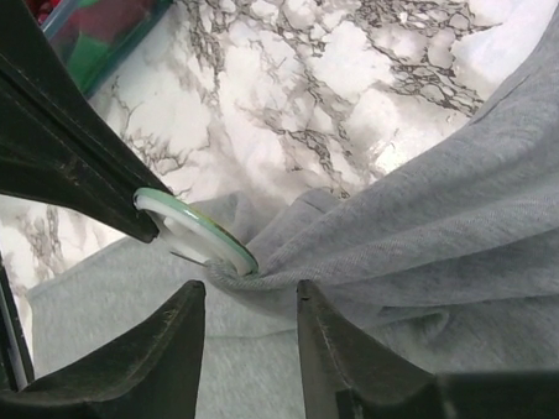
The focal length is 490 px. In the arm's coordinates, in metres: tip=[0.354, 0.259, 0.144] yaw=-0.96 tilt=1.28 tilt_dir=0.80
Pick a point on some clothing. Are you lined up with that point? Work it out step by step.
Clothing: pixel (533, 273)
Spot straight below the gripper: (390, 336)
Error right in the image: about 0.072 m
Error up in the image: about 0.016 m
Image right, in the arm's axes = (cos(yaw), sin(yaw)) = (cos(-0.96), sin(-0.96)) = (0.574, -0.819)
Image up, in the arm's axes = (-sin(yaw), cos(yaw)) = (0.819, 0.574)
Move = error right * image right + error up * image up = 0.072 * (0.574, -0.819) + 0.016 * (0.819, 0.574) = (0.054, -0.050) m
New position = tip + move = (0.354, 0.259) + (0.054, -0.050) = (0.408, 0.209) m
Distance to move = sqrt(0.054^2 + (-0.050)^2) = 0.074 m
Lined up (within 0.02 m)? 0.074 >= 0.02, so no
